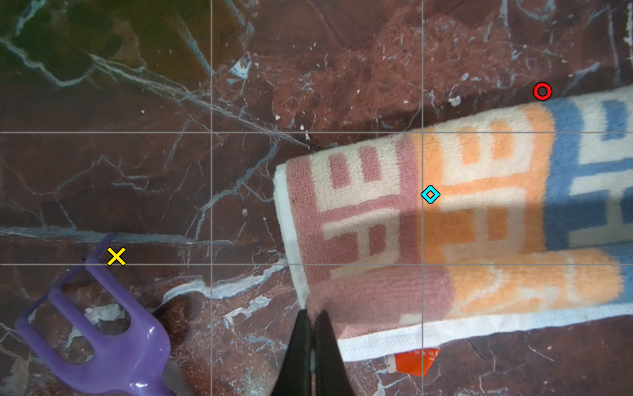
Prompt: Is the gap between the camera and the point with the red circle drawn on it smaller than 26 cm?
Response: Yes

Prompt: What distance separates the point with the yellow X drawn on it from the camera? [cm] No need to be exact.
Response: Around 15 cm.

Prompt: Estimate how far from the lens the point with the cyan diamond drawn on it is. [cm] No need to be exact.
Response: About 11 cm.

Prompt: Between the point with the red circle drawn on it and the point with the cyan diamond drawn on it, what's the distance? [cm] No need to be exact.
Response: It comes to 9 cm.

